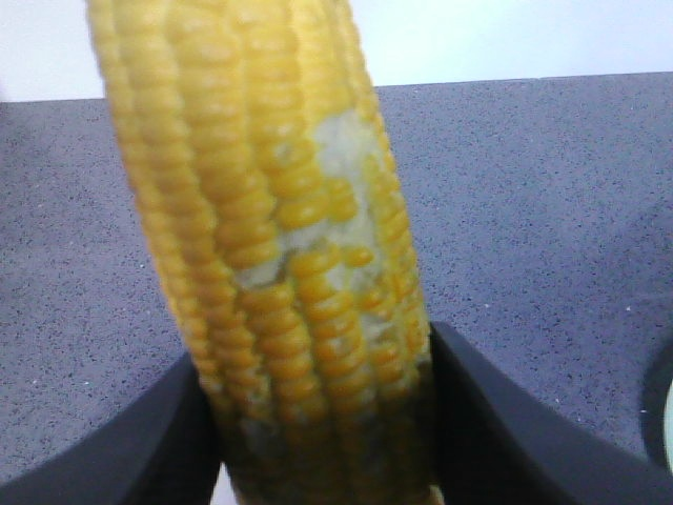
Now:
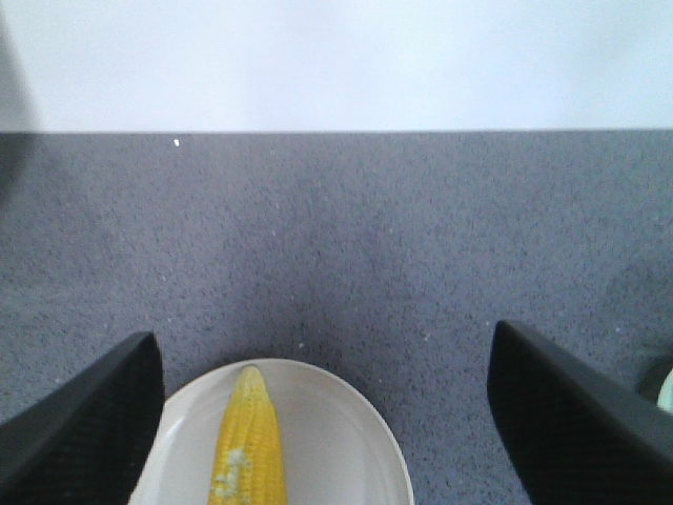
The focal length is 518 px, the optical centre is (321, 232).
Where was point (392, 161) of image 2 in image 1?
[387, 121]
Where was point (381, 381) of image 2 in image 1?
hidden
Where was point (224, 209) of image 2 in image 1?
hidden
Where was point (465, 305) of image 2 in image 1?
[464, 287]
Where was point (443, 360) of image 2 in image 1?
hidden
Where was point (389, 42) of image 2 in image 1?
out of view
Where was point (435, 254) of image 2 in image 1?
[434, 229]
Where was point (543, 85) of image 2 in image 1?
[556, 27]
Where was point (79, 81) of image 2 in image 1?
[36, 45]
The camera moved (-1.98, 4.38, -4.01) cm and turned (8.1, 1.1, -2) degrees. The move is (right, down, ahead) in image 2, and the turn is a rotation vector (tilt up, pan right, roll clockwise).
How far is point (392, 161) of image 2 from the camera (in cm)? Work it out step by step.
Same point in image 1: (387, 121)
Lens distortion: small
Without the rotation = (387, 121) rotated by (-8.1, -1.1, 2) degrees = (378, 198)
Shift in y = 198 - 161 = 37 px
Pixels from centre = 198 - 232 = -34 px
Depth = (focal length * move down - pixels from centre * move ahead) / shift = (518 * 4.38 - (-34) * (-4.01)) / 37 = (2268.84 - 136.34) / 37 = 2132.5 / 37 = 57.6 cm
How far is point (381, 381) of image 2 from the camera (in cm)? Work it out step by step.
Same point in image 1: hidden, so can't triangulate
Depth by eye: about 41.0 cm
